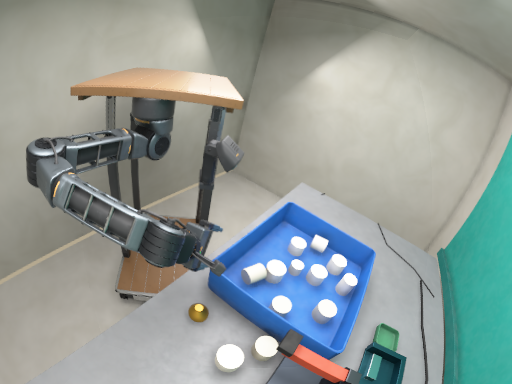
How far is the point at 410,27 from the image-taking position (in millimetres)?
1274

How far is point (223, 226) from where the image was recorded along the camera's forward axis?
79.83 inches

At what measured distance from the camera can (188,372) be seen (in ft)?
1.382

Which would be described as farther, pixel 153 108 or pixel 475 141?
pixel 475 141

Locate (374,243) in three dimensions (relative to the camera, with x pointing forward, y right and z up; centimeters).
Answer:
(107.5, 64.0, -27.8)

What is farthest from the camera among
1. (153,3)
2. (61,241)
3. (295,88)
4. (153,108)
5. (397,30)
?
(295,88)

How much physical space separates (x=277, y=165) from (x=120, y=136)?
2.114 meters

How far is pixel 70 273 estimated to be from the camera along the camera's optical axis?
3.740 ft

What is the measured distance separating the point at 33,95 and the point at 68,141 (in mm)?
936

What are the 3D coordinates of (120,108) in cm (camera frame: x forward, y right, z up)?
(129.4, -94.7, 58.3)

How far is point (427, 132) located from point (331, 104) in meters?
0.969

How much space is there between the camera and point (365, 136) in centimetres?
191.4

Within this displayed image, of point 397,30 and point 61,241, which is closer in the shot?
point 61,241

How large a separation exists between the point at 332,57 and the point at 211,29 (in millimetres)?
1147

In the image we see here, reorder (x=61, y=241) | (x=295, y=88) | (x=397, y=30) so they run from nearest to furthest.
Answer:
(x=61, y=241) → (x=397, y=30) → (x=295, y=88)

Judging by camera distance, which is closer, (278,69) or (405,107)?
(405,107)

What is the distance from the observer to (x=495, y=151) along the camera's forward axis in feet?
3.585

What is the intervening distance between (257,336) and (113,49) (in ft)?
5.434

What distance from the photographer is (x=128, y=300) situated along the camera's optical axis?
1.174 m

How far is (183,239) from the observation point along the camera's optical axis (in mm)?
369

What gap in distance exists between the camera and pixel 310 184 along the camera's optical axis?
2.414 metres

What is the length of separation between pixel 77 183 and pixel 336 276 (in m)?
0.892

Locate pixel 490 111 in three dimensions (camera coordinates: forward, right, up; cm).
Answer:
(110.6, 208.3, 71.5)
